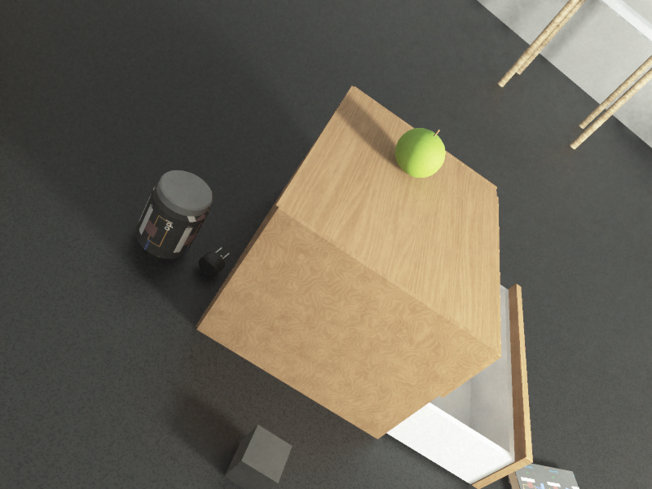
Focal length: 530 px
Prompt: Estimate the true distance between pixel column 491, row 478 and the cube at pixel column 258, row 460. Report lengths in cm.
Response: Best guess: 33.4 cm.

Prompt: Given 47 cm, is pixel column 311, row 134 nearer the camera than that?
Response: No.

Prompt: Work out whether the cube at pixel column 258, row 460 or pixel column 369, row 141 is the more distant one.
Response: Pixel column 369, row 141 sits farther back.

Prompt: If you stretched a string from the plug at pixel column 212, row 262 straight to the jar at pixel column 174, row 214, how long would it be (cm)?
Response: Just about 9.3 cm.

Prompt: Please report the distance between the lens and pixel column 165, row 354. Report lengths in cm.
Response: Around 60.6 cm.

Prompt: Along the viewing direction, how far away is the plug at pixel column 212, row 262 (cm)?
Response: It's 69.8 cm away.

